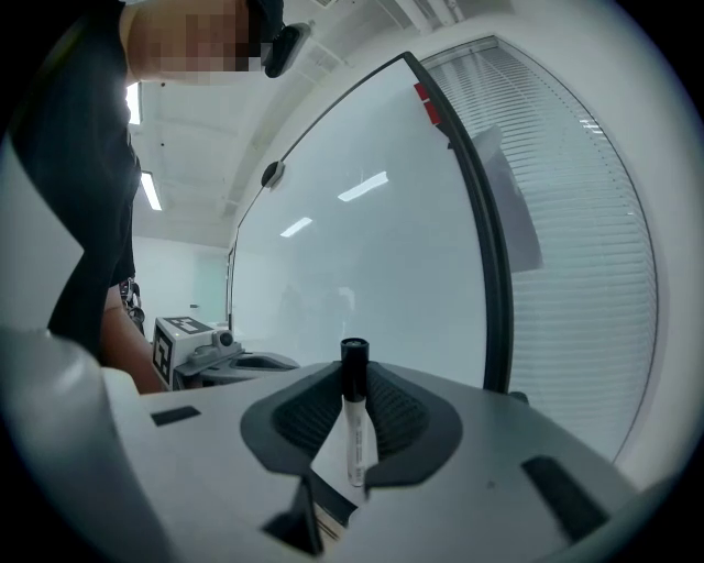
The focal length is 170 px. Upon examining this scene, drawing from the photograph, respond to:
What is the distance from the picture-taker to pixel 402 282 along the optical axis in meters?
0.171

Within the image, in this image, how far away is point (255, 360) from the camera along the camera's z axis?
17.9 cm

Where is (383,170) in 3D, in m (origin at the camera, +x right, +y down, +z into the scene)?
(0.040, -0.145, 0.195)

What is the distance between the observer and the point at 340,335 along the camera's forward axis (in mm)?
228

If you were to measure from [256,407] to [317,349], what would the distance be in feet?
0.741

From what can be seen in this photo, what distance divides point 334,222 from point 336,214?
0.043ft

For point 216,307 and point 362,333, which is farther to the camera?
point 216,307

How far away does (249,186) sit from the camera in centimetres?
266.3

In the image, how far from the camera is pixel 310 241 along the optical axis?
0.298 metres

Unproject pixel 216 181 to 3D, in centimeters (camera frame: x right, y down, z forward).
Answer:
(-264.9, -190.4, 238.1)

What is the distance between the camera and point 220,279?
3440 millimetres

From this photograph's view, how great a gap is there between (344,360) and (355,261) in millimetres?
138

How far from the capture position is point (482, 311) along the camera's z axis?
117 millimetres

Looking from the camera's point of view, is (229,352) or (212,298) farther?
(212,298)

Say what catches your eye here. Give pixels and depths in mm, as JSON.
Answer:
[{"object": "white whiteboard marker", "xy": [355, 423], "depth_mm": 103}]

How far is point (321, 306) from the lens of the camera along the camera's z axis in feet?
0.857

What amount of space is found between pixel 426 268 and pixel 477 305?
58mm

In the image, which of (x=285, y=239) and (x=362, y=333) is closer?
(x=362, y=333)
